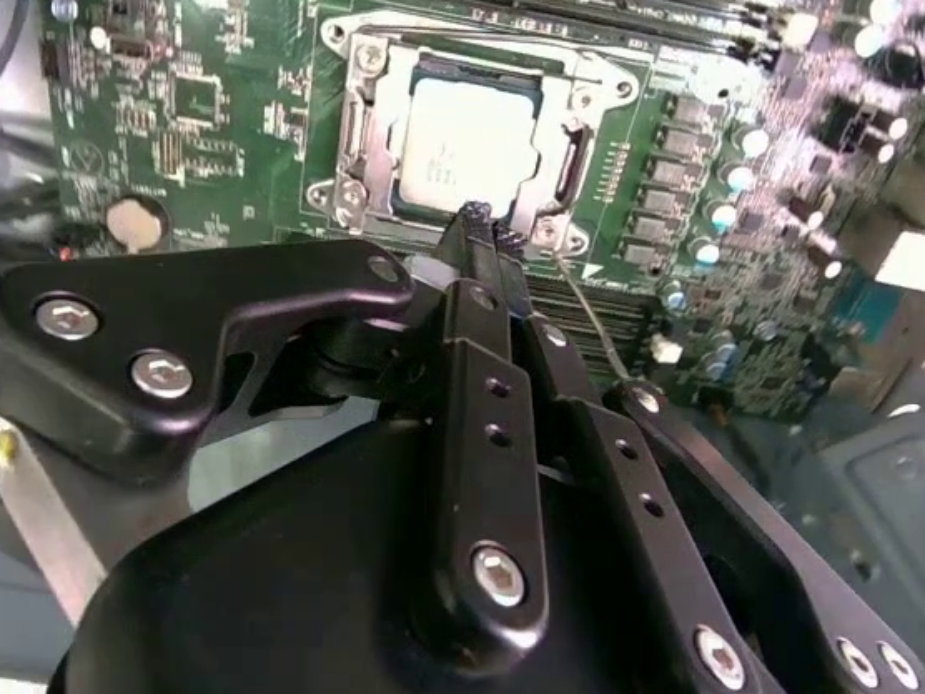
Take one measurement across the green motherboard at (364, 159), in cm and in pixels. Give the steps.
True span ≈ 29.2 cm
Edges: (60, 159), (905, 159)
Apparent span = 905 − 60 = 845 px
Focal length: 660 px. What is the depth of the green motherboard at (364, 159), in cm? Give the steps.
Distance = focal length × true span / apparent span = 660 × 29.2 / 845 = 22.8 cm
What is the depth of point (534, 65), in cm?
20.8
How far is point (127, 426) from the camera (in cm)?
6.6
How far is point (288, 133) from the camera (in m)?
0.227
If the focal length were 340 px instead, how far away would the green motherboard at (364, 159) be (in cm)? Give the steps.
Distance = focal length × true span / apparent span = 340 × 29.2 / 845 = 11.7 cm
